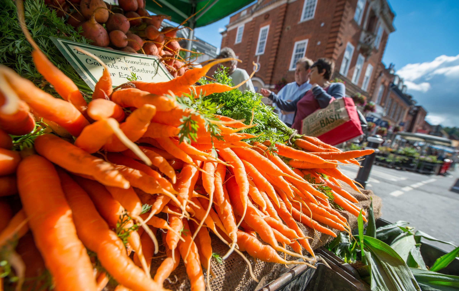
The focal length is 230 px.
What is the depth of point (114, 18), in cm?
91.6
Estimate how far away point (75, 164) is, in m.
0.49
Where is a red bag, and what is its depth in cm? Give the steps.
Location: (333, 122)
Edge pixels: (301, 130), (358, 116)
Apparent size = √((358 - 301)² + (130 - 116)²) = 59 px
Actual size ≈ 33.1 cm
Depth = focal length · actual size / apparent size = 230 · 33.1 / 59 = 129.0 cm
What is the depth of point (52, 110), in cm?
48.6
